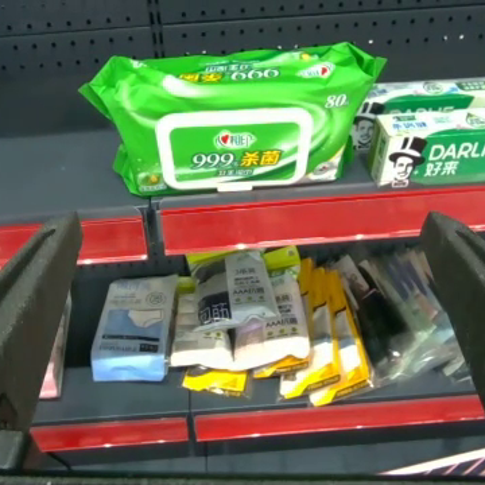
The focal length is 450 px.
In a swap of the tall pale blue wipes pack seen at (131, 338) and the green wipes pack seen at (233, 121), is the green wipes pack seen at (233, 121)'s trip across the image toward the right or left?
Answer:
left
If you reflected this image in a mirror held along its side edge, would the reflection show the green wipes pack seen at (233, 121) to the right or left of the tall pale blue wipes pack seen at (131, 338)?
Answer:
left
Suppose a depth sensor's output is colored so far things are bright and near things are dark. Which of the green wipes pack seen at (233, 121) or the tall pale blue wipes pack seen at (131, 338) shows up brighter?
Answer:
the tall pale blue wipes pack
